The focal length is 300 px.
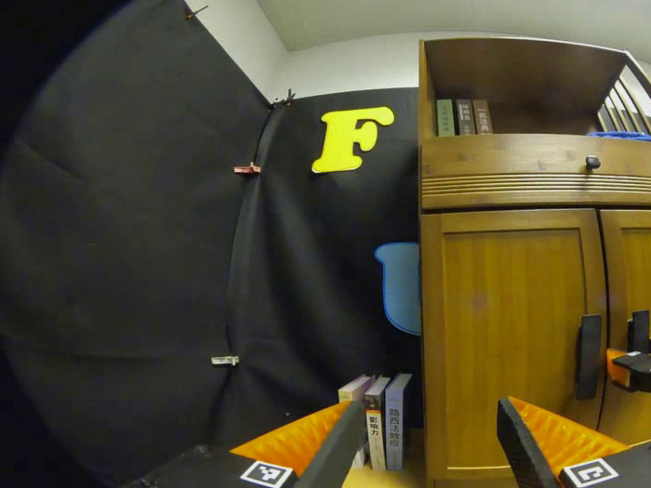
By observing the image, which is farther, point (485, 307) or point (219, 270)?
point (219, 270)

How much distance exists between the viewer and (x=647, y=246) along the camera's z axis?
0.806 feet

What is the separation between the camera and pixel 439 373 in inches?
14.62

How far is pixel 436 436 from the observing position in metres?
0.354

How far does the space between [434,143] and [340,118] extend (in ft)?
2.485

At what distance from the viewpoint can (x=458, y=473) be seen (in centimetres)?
32.4

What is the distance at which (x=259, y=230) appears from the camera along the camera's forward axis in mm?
1017

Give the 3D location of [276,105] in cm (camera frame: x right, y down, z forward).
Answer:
(-27.1, -69.7, 121.9)

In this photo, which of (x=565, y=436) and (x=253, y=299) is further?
(x=253, y=299)

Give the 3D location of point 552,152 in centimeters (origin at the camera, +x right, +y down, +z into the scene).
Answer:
(35.2, -18.2, 35.9)

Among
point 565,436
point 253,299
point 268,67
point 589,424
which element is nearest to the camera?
point 565,436

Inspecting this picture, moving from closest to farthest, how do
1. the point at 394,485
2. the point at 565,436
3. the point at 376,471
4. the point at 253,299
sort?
the point at 565,436 < the point at 394,485 < the point at 376,471 < the point at 253,299

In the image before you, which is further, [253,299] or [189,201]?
[253,299]

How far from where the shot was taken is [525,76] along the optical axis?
0.609 metres

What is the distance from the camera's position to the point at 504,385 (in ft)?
1.075

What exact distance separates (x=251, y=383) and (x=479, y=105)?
1194mm

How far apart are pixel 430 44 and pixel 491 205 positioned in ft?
1.963

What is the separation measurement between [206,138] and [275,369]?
856 millimetres

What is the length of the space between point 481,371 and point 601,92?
1014 millimetres

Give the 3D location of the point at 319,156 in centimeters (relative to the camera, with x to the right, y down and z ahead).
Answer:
(-3.9, -36.2, 106.5)

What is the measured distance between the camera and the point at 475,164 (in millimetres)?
416

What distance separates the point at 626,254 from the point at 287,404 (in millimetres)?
1030

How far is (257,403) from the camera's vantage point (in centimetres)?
84.4
